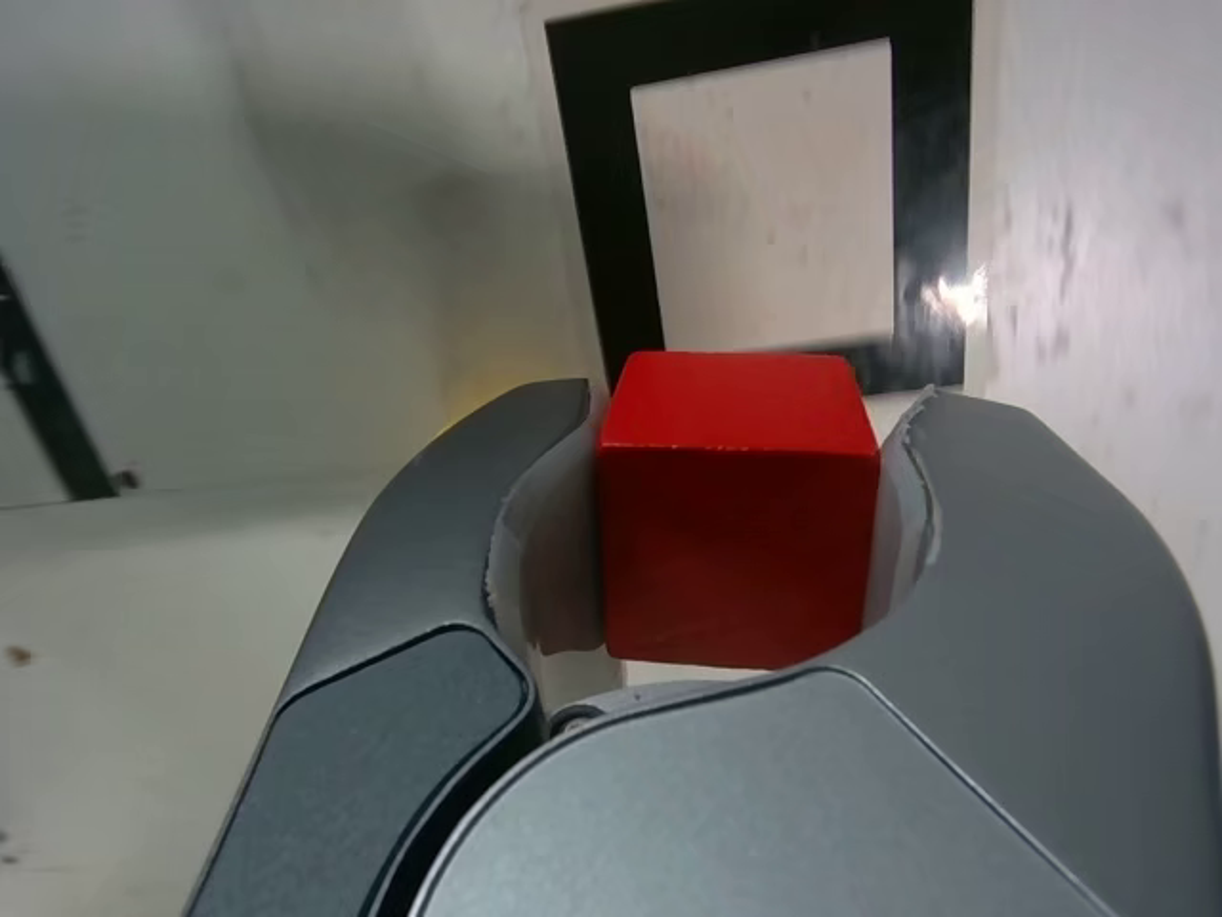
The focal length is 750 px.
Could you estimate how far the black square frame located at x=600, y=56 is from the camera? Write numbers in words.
Eighteen centimetres.
